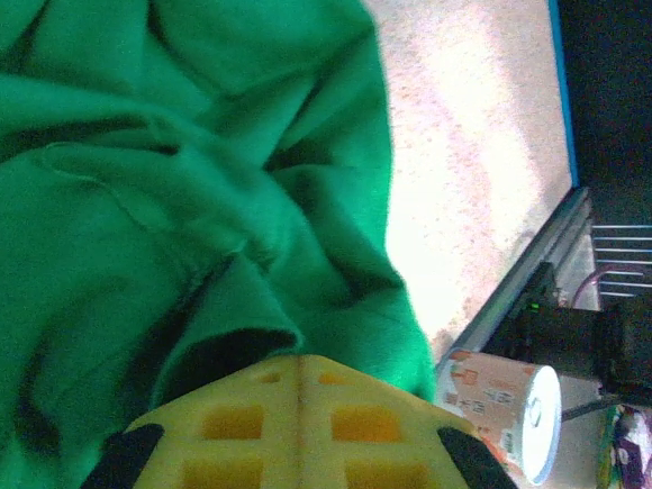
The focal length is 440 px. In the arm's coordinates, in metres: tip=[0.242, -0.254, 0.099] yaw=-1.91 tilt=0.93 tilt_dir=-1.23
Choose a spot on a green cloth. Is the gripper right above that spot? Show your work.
Green cloth: at (163, 166)
Going straight down, the gripper lands at: (121, 325)
Error right in the picture ≈ -0.018 m (measured parallel to the ground, though from here the point appears right of the landing spot)
Error up in the picture ≈ 0.047 m
Picture right, in the arm's axes = (cos(yaw), sin(yaw)) = (cos(-1.91), sin(-1.91)) = (-0.333, -0.943)
Picture up, in the arm's axes = (-sin(yaw), cos(yaw)) = (0.943, -0.333)
Move = error right * picture right + error up * picture up = -0.018 * (-0.333, -0.943) + 0.047 * (0.943, -0.333) = (0.050, 0.001) m
New position = tip + move = (0.242, -0.254) + (0.050, 0.001) = (0.292, -0.253) m
Distance to move = sqrt(0.050^2 + 0.001^2) = 0.050 m
Lined up (within 0.02 m)? 0.050 >= 0.02, so no
